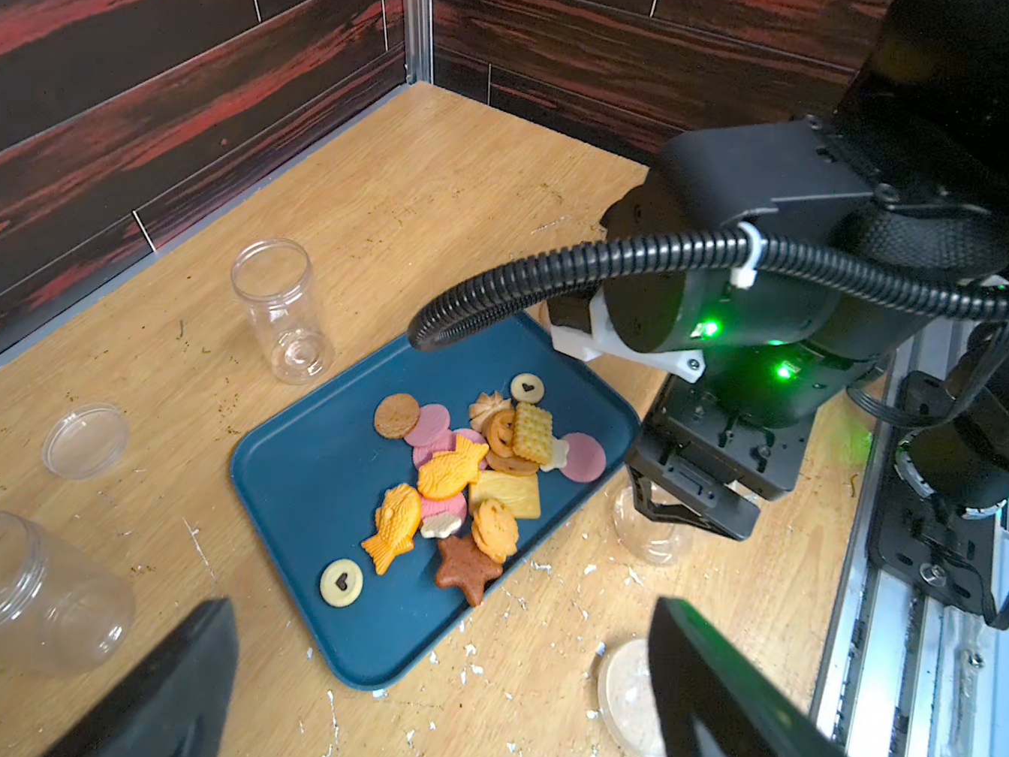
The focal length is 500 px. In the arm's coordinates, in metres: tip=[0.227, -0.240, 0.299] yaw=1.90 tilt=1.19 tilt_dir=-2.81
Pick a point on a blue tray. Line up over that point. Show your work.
Blue tray: at (312, 467)
Spot straight below the gripper: (440, 754)
Offset right in the image ≈ -0.105 m
Offset up in the image ≈ 0.181 m
Image right, in the arm's axes = (cos(yaw), sin(yaw)) = (cos(1.90), sin(1.90)) = (-0.323, 0.946)
Image up, in the arm's axes = (-sin(yaw), cos(yaw)) = (-0.946, -0.323)
Move = offset right × image right + offset up × image up = -0.105 × (-0.323, 0.946) + 0.181 × (-0.946, -0.323) = (-0.137, -0.158) m
Target = tip + move = (0.227, -0.240) + (-0.137, -0.158) = (0.090, -0.398) m
Length of the move = √((-0.137)² + (-0.158)²) = 0.209 m
Lined up before the move (within 0.02 m)? 0.209 ≥ 0.02, so no
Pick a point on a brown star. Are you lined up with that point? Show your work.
Brown star: at (468, 567)
Spot straight below the gripper: (440, 754)
Offset right in the image ≈ 0.021 m
Offset up in the image ≈ 0.098 m
Image right, in the arm's axes = (cos(yaw), sin(yaw)) = (cos(1.90), sin(1.90)) = (-0.323, 0.946)
Image up, in the arm's axes = (-sin(yaw), cos(yaw)) = (-0.946, -0.323)
Move = offset right × image right + offset up × image up = 0.021 × (-0.323, 0.946) + 0.098 × (-0.946, -0.323) = (-0.099, -0.012) m
Target = tip + move = (0.227, -0.240) + (-0.099, -0.012) = (0.128, -0.252) m
Length of the move = √((-0.099)² + (-0.012)²) = 0.100 m
Lined up (within 0.02 m)? 0.100 ≥ 0.02, so no
